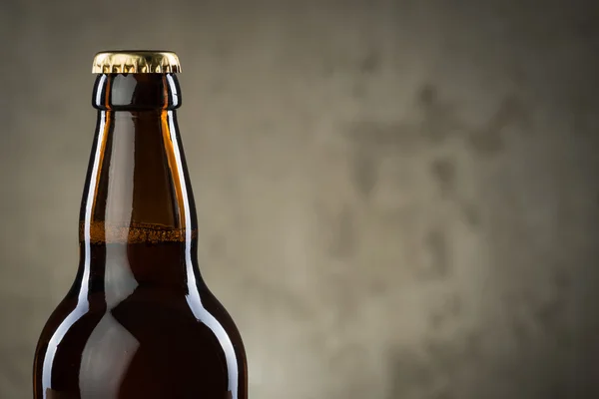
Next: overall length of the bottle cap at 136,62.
3.1cm, roughly.
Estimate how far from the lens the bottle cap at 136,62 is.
That's 47.3cm.
